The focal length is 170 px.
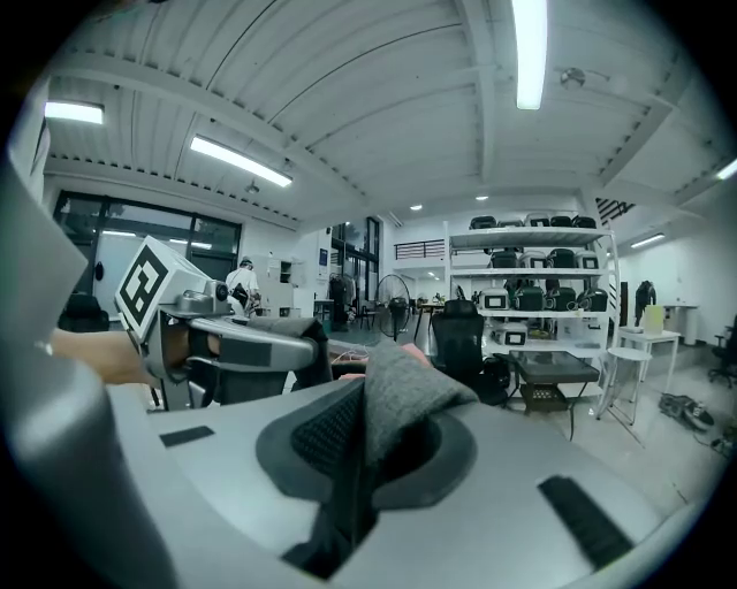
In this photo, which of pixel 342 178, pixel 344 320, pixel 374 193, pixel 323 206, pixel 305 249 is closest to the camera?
pixel 342 178

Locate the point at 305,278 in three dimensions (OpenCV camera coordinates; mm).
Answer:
(-1668, -364, 4219)

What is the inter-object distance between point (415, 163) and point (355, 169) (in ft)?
2.739

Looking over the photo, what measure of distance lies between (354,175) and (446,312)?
7.484ft

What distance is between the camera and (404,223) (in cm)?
624.1

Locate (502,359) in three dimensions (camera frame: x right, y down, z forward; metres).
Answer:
(1.040, 0.527, 1.145)

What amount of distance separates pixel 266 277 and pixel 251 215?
1369 millimetres

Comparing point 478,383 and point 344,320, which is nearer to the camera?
point 478,383

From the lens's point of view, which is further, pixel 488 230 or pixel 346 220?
pixel 346 220

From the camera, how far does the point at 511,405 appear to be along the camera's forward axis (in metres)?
1.386

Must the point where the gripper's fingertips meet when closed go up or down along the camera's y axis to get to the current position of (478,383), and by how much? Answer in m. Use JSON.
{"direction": "down", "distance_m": 0.713}

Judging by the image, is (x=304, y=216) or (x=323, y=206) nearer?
(x=323, y=206)

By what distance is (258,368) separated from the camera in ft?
0.386

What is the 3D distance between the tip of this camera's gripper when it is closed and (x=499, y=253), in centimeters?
220.6

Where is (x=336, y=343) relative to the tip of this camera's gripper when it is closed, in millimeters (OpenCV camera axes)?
(-675, 924, 3174)

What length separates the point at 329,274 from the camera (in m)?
5.061

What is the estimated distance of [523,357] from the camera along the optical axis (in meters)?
1.190

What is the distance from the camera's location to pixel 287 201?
2950mm

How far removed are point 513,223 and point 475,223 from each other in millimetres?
462

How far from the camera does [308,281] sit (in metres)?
4.271

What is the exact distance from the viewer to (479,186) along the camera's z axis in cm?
201.0

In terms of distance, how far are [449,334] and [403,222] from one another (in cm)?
564.0

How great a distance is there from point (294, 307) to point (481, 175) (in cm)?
392.4

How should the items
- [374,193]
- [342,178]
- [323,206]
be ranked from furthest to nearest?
[323,206] > [374,193] > [342,178]

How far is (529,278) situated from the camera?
176.3 cm

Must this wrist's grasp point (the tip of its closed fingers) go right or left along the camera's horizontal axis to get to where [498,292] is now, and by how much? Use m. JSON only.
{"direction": "right", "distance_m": 1.405}

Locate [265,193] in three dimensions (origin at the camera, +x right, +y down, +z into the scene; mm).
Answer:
(-1906, -1787, 2582)
